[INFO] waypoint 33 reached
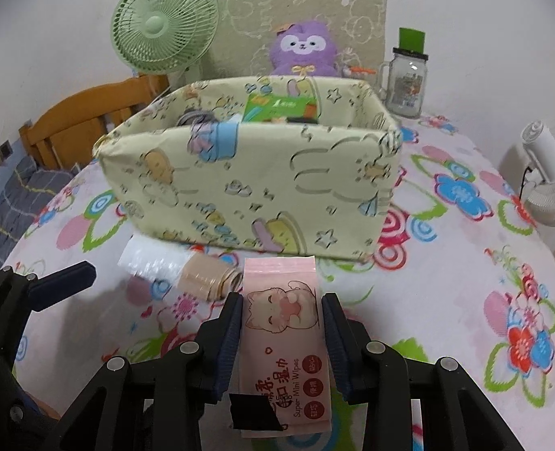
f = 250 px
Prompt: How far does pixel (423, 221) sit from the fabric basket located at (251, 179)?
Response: Around 162 mm

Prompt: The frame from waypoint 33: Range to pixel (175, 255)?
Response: Around 166 mm

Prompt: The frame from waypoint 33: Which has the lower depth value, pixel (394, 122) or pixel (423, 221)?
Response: Pixel (394, 122)

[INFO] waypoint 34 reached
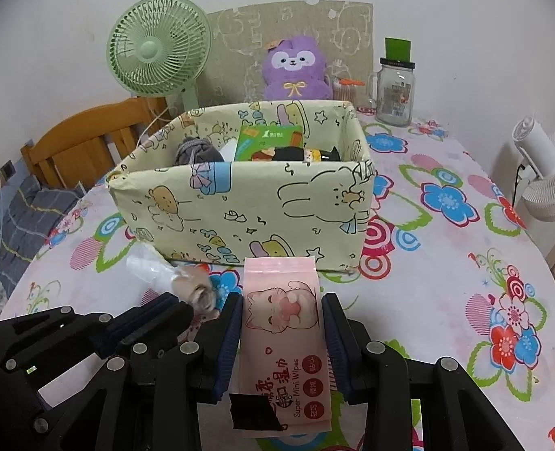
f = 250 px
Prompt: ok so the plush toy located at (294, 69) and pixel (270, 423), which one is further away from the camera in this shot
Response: The plush toy located at (294, 69)

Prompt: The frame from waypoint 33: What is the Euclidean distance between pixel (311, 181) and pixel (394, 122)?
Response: Around 59 mm

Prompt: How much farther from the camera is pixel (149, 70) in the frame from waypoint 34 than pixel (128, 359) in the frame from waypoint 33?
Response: 227 mm

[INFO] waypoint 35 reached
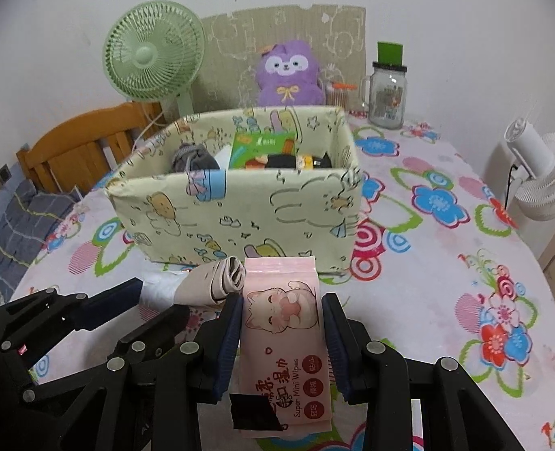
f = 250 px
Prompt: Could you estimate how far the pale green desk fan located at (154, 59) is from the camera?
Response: Around 337 mm

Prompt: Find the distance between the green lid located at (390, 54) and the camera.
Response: Around 364 mm

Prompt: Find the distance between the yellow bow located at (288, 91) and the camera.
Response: Around 452 mm

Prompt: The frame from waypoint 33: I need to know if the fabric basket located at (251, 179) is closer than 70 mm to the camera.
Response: Nope

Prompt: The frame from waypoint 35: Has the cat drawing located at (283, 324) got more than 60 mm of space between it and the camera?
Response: Yep

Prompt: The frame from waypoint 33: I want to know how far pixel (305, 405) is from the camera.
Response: Around 88 mm

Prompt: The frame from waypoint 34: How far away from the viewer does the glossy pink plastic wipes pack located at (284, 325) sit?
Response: Around 110 mm

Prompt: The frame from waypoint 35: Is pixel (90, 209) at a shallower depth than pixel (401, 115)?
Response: Yep

